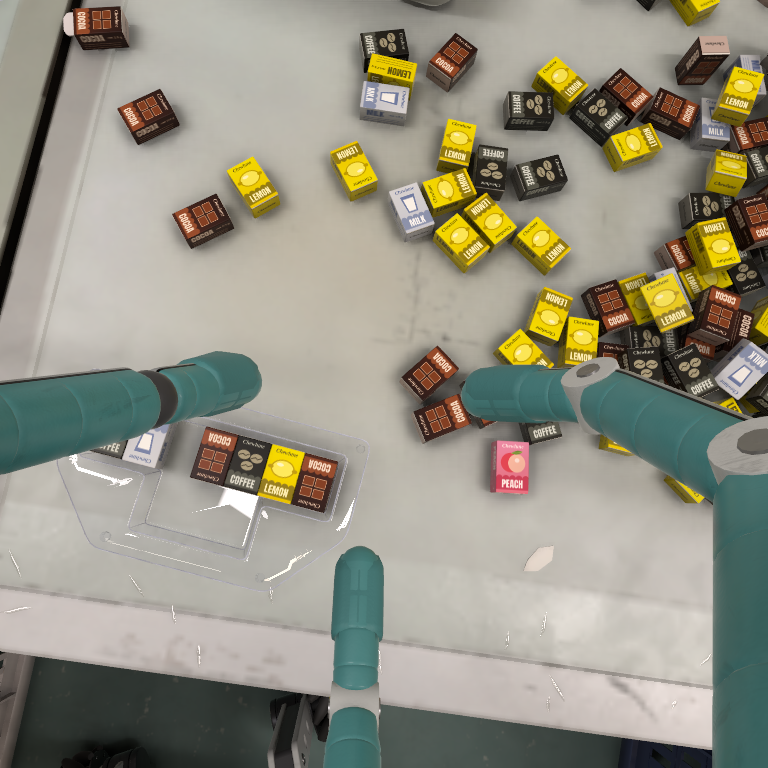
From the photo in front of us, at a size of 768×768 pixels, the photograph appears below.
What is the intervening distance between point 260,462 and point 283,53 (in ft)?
0.764

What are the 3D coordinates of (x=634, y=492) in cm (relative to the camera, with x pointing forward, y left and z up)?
(30.9, -12.9, -5.6)

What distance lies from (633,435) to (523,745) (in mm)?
1059

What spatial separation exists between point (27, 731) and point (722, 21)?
1221 mm

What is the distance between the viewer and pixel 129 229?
0.318 metres

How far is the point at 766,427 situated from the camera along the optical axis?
8.8cm

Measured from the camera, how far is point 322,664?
0.929ft

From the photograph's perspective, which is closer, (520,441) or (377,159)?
(520,441)

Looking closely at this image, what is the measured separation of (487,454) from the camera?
307 millimetres

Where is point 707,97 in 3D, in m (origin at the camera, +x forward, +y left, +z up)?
(0.355, -0.191, 0.169)

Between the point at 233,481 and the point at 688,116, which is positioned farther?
the point at 688,116

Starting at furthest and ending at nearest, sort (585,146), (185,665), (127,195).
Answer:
(585,146) > (127,195) > (185,665)

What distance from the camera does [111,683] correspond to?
958 mm

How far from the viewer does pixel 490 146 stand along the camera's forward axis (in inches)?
12.86

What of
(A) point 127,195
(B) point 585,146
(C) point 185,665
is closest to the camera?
(C) point 185,665

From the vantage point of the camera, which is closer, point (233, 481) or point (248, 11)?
point (233, 481)

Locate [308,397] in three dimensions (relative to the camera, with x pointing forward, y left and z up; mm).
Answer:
(307, 39, -7)

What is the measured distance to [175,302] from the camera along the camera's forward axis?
12.28 inches

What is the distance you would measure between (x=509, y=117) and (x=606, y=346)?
137 mm

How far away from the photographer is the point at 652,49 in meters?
0.359

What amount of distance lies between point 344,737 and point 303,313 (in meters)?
0.210

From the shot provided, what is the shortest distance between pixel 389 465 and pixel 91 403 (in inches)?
8.20

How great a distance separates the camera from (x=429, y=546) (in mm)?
297
